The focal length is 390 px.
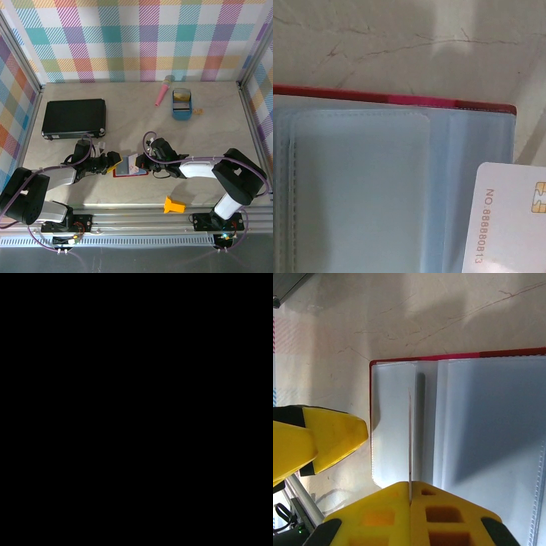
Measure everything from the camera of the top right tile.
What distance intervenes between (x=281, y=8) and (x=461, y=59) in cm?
8.6

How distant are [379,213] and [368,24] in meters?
0.057

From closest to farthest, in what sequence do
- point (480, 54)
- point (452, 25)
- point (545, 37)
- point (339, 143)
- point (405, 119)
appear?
point (339, 143), point (405, 119), point (452, 25), point (480, 54), point (545, 37)

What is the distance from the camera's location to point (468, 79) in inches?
6.86

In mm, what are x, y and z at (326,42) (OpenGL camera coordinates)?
(-22, 25, -112)

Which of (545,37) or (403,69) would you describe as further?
(545,37)

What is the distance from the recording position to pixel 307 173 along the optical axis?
0.094m

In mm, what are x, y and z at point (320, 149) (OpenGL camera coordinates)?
(-21, -3, -97)

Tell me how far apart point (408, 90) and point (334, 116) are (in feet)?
0.156

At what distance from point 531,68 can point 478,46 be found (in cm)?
6.6

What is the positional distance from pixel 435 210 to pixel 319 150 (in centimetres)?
6.4

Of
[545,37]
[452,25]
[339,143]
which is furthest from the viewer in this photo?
[545,37]

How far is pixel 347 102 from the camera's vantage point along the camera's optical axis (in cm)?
11.0

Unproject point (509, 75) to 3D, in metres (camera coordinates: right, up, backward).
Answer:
(0.053, 0.032, -0.208)

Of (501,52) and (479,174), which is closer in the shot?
(479,174)

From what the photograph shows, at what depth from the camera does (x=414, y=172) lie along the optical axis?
0.423 feet

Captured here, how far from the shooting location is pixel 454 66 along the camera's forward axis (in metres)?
0.164

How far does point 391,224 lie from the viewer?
0.122 metres

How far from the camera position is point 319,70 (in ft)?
0.364

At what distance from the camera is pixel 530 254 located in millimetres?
135

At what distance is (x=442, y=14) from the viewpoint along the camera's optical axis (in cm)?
15.4

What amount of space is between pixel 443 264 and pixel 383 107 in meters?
0.072
